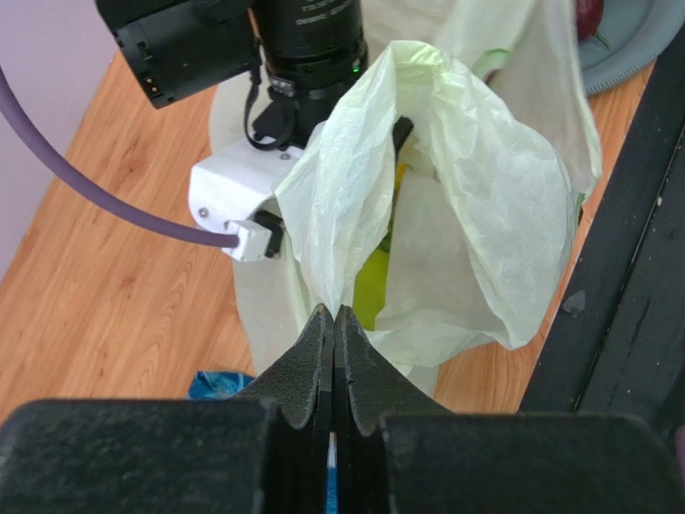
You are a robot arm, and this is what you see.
Give the range difference of pixel (166, 205) relative to pixel (237, 362).
A: 9.9 centimeters
B: 30.9 centimeters
C: 21.1 centimeters
D: 14.4 centimeters
Answer:
A
Give the range difference of pixel (54, 42) relative to pixel (226, 23).
A: 42.9 centimeters
B: 62.5 centimeters
Answer:
A
Give the range difference of pixel (646, 268) relative to pixel (287, 377).
A: 27.4 centimeters
B: 18.1 centimeters
C: 11.9 centimeters
Answer:
A
Tell me how far into the scene pixel (163, 304) sits, measured from the camera.
A: 54.5 centimeters
B: 24.9 centimeters
Answer:
A
